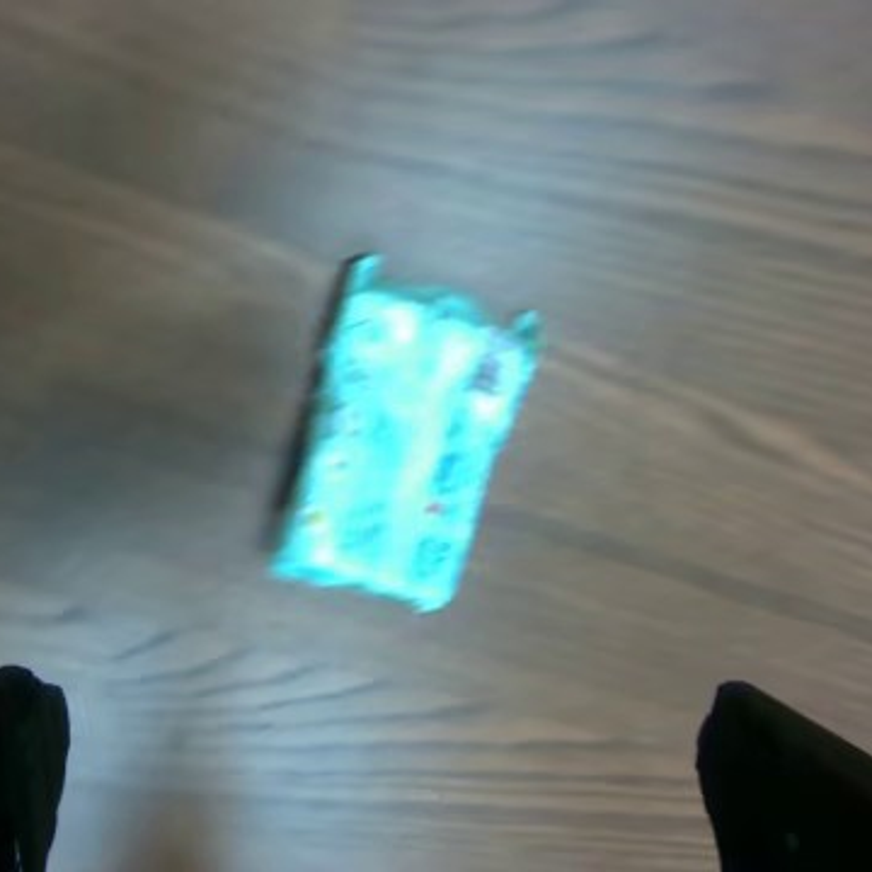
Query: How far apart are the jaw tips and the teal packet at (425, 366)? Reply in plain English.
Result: About 8.1 inches from the teal packet at (425, 366).
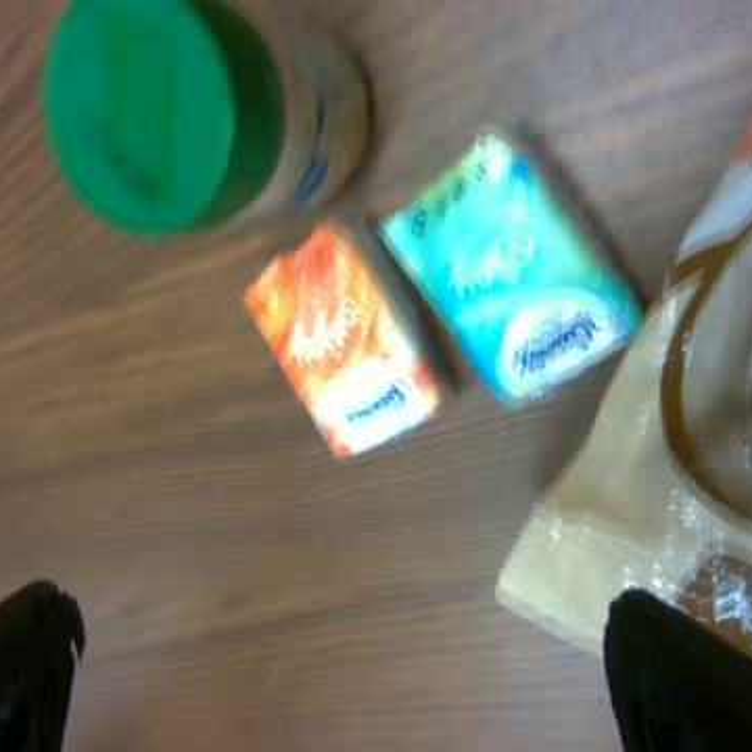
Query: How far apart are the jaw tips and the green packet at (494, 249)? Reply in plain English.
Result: About 5.3 inches from the green packet at (494, 249).
